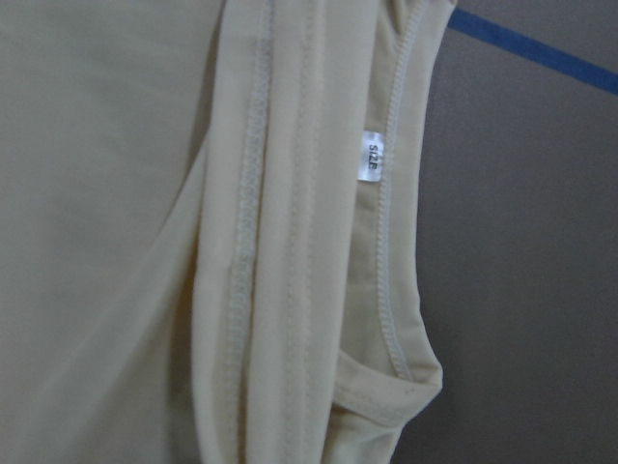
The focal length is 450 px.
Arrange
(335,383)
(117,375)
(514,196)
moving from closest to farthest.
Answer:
1. (117,375)
2. (335,383)
3. (514,196)

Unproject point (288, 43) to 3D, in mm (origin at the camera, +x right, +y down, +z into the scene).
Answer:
(-8, -70, 167)

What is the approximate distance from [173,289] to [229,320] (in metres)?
0.023

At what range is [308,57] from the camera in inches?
6.57

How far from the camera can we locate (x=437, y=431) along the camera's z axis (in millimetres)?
172

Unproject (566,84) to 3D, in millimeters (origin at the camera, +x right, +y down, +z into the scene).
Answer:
(116, -66, 202)

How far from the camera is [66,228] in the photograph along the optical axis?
15.5 centimetres

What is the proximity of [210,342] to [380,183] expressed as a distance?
0.288 feet

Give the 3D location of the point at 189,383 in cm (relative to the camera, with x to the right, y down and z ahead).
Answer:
(-4.4, 5.6, 16.4)

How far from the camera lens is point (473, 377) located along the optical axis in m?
0.178

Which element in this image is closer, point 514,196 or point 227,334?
point 227,334

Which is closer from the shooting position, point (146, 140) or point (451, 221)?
point (146, 140)

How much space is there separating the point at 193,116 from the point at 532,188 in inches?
5.69

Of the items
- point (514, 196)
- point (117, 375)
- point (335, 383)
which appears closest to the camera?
point (117, 375)

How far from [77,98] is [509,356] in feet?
0.635

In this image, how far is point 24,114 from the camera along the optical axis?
155 millimetres

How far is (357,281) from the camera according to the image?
0.574ft

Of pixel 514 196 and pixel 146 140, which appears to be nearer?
pixel 146 140

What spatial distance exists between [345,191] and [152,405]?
0.104m

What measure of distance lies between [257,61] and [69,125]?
0.234 ft

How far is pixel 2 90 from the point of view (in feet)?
0.504

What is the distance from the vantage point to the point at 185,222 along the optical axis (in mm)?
163

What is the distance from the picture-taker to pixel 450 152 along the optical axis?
18.5 cm
